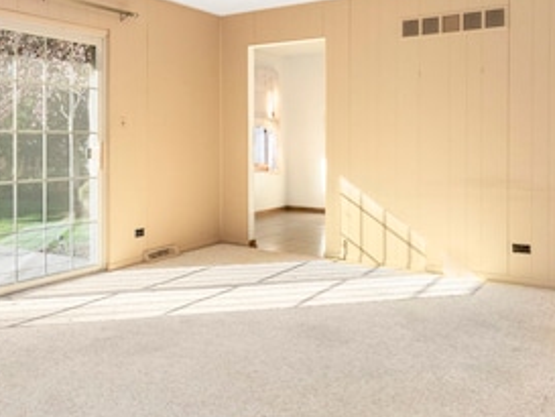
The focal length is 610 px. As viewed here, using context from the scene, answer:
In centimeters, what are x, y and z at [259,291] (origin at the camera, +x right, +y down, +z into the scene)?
(-18, 62, 493)

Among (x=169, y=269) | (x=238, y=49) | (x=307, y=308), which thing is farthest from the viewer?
(x=238, y=49)

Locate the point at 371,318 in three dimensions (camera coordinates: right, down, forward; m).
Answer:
(0.56, 0.69, 4.40)

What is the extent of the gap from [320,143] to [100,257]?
522 centimetres

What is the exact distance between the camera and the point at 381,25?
5.85 metres

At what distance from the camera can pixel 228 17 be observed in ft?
21.6

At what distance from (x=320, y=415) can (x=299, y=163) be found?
24.0 feet

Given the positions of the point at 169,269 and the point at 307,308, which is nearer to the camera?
the point at 307,308

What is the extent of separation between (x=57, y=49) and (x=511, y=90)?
3.73 meters

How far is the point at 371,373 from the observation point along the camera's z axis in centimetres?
343

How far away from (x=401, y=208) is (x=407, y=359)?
8.22 feet

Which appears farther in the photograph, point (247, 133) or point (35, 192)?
point (247, 133)

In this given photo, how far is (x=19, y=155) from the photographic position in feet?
14.5

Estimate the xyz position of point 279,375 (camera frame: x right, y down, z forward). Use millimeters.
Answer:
(-22, 819, 3297)

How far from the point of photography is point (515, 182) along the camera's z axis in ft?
18.2

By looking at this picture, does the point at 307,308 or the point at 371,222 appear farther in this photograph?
the point at 371,222

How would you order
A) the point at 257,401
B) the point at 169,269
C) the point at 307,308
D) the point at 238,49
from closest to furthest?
the point at 257,401 < the point at 307,308 < the point at 169,269 < the point at 238,49

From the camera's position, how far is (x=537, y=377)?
11.7 feet

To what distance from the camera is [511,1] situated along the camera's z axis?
5364 mm

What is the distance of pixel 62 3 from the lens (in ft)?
14.9

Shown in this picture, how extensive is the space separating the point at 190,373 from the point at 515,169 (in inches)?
137

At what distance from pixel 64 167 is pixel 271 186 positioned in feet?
16.9

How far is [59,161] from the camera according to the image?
483 cm
